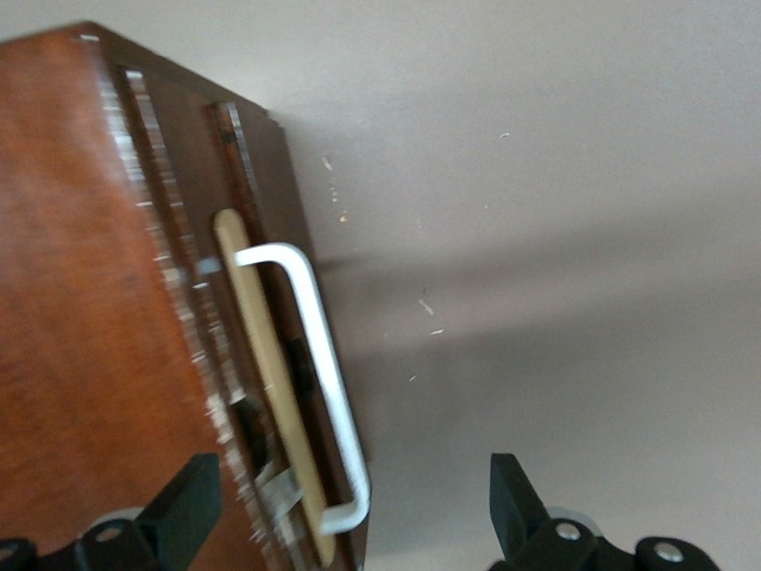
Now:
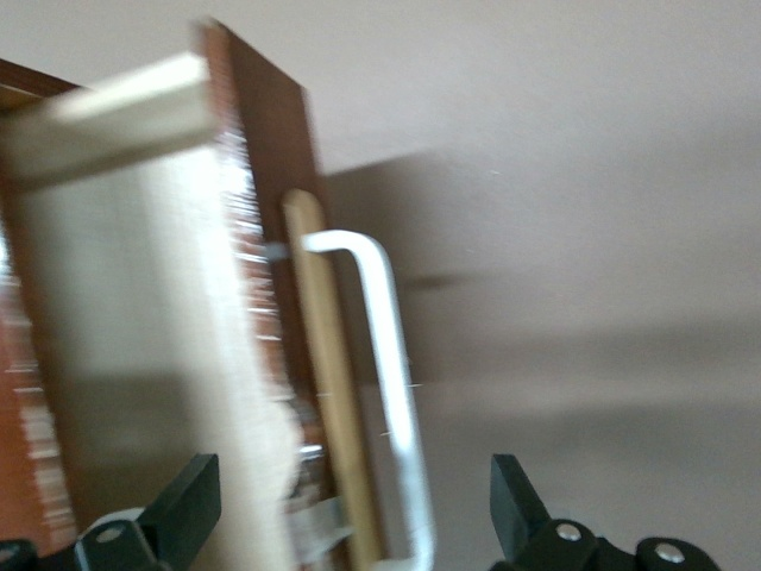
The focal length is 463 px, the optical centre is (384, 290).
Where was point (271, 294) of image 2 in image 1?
moved
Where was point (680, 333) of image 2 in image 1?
[652, 265]
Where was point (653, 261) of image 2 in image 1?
[633, 208]
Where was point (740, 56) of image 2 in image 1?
[700, 37]
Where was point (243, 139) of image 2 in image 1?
moved
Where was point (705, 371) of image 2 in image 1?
[668, 293]
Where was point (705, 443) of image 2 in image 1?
[667, 347]
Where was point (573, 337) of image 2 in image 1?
[571, 275]
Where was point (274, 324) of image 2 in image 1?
moved
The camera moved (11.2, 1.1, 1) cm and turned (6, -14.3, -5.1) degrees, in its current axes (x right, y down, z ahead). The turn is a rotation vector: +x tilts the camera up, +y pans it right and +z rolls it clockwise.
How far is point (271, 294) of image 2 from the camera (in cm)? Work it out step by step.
In image 1: it moved, so can't triangulate
Estimated depth: about 17.5 cm
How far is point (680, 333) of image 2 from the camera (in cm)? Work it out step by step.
In image 1: (652, 265)
Lens distortion: small
Corrected for the turn = (652, 265) rotated by (-6, 14.3, 5.1) degrees = (837, 349)
Disparity in x = 837 - 680 = 157 px
Pixels from centre = 837 - 384 = 453 px
Depth = (focal length * move right - pixels from centre * move ahead) / disparity = (463 * 11.2 - 453 * 1) / 157 = (5185.6 - 453) / 157 = 4732.6 / 157 = 30.1 cm
